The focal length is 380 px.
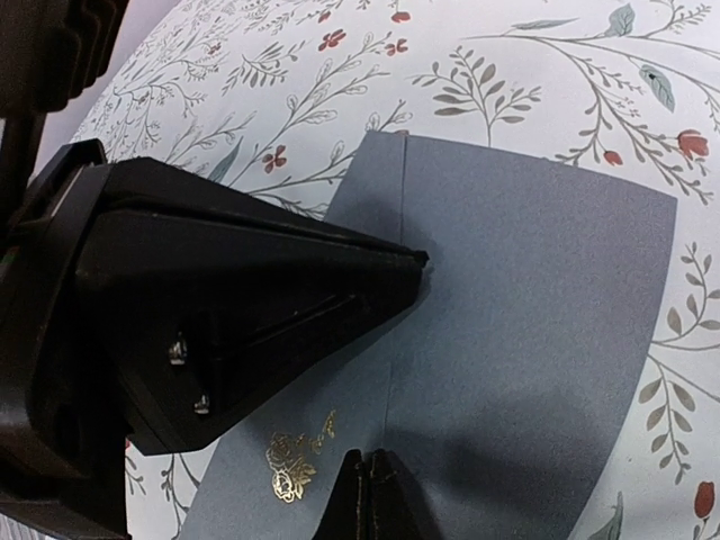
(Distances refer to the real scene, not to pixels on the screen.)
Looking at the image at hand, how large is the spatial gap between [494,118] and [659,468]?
118 mm

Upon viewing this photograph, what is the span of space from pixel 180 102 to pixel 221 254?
0.228 m

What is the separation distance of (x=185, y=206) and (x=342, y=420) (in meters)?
0.073

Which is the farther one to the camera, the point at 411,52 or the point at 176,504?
the point at 411,52

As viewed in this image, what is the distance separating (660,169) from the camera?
8.8 cm

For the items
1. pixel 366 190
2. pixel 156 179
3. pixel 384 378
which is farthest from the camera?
pixel 366 190

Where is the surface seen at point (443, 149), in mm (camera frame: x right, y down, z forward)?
(28, -40, 125)

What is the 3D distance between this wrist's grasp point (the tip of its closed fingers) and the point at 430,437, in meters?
0.018

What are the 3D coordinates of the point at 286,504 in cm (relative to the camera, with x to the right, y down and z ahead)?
(-2.4, 7.5, 10.4)

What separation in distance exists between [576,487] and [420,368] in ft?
0.176

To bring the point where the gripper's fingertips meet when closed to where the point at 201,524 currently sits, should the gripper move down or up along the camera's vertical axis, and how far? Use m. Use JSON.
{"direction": "down", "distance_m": 0.044}

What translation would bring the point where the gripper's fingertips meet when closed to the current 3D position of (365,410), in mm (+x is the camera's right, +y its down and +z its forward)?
(0, -12, 11)

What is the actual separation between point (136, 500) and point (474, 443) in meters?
0.150

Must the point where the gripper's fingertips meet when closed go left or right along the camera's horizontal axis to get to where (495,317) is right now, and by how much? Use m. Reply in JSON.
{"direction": "right", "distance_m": 0.034}

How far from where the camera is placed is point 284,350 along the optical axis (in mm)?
96

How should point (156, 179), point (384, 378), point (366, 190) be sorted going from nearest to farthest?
point (156, 179)
point (384, 378)
point (366, 190)

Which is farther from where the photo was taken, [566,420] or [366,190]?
[366,190]

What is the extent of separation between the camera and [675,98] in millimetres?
91

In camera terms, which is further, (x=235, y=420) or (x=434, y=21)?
(x=434, y=21)

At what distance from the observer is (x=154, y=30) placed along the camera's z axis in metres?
0.388

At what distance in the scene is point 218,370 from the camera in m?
0.092

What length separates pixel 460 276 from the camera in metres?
0.106

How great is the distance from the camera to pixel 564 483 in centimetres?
7.5

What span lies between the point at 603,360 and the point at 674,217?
0.047m

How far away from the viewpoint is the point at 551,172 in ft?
0.343

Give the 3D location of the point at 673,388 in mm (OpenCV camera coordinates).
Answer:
(78, 30, 70)

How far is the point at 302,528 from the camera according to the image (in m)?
0.099
